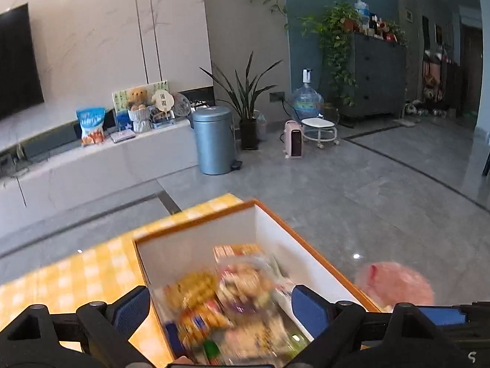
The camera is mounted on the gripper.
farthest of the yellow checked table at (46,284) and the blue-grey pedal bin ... The blue-grey pedal bin.
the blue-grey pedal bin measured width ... 0.25 meters.
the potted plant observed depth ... 1.82 meters.
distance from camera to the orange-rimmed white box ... 0.43 meters.
